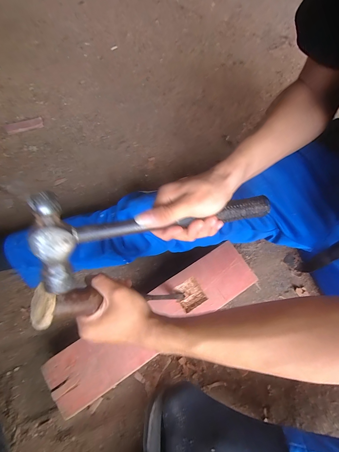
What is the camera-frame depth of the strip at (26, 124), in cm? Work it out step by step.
Opposite edges: (5, 130), (43, 121)
Actual size parallel to the image plane ≈ 12.1 cm
Size in pixels = √((43 - 5)² + (130 - 121)²) = 39 px
Focal length ≈ 220 px
Distance from the camera = focal length × actual size / size in pixels = 220 × 12.1 / 39 = 68.3 cm
